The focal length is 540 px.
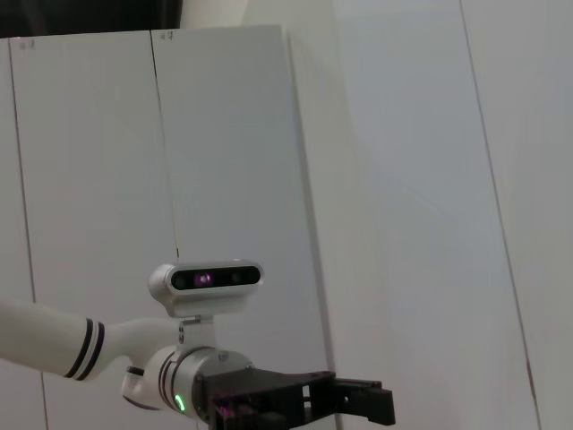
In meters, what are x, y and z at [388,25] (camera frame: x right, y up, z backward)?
(0.148, 0.296, -0.845)

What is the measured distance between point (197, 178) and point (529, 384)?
84.1 cm

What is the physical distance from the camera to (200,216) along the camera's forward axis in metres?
1.236

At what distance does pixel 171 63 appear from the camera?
1.295 m

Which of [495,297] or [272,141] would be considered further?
[272,141]

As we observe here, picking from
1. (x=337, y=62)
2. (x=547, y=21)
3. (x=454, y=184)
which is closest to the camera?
(x=547, y=21)

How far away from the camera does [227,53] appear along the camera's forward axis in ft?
4.321

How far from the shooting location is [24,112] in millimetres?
1216

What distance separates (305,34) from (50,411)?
0.974 m

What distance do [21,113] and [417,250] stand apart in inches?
36.45

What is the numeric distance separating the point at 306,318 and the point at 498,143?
713 millimetres

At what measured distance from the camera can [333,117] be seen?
1.089 metres

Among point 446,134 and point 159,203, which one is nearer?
point 446,134

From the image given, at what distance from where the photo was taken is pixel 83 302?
1172 mm

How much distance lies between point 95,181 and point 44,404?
0.483m

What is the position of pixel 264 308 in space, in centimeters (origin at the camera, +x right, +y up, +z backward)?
(-6.4, -20.9, -123.0)

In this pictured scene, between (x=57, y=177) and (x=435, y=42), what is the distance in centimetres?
86.1

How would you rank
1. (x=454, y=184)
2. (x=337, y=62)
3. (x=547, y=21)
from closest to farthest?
(x=547, y=21)
(x=454, y=184)
(x=337, y=62)

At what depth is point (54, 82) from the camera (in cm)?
124.4

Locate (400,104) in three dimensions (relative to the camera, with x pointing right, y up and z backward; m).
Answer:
(0.165, 0.171, -0.831)

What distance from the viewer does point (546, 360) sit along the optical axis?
59.4cm

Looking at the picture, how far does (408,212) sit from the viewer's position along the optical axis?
33.08 inches

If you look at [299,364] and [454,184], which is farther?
[299,364]
